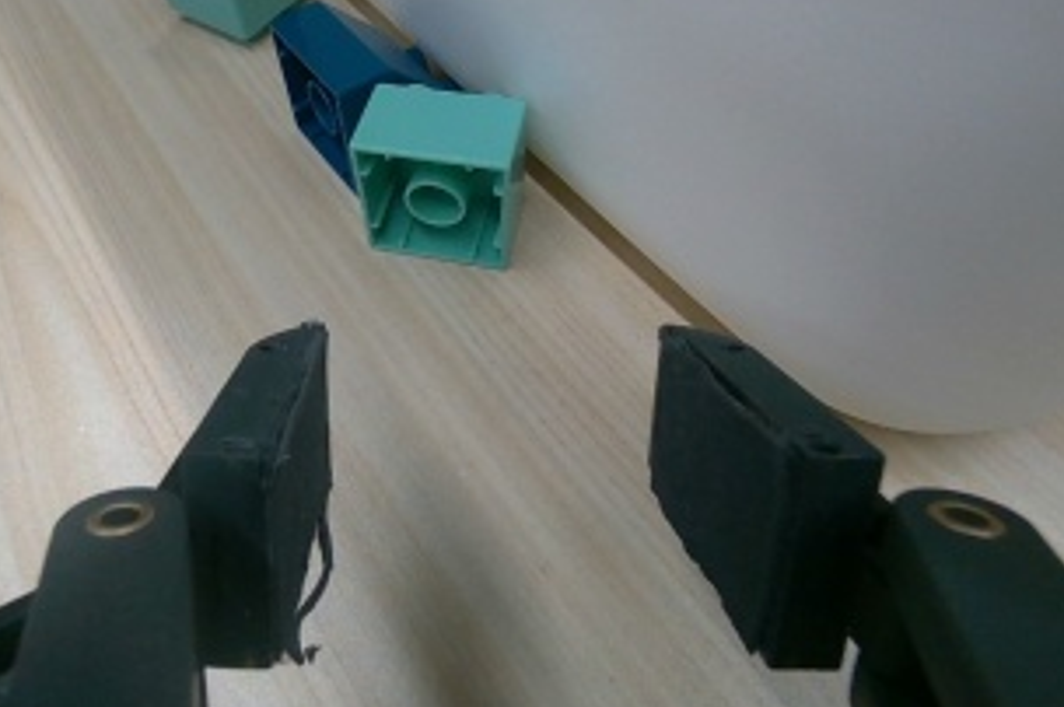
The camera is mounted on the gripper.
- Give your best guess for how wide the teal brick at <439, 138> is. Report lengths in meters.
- Around 0.033 m across.
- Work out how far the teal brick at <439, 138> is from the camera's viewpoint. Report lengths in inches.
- About 5.7 in from the camera.
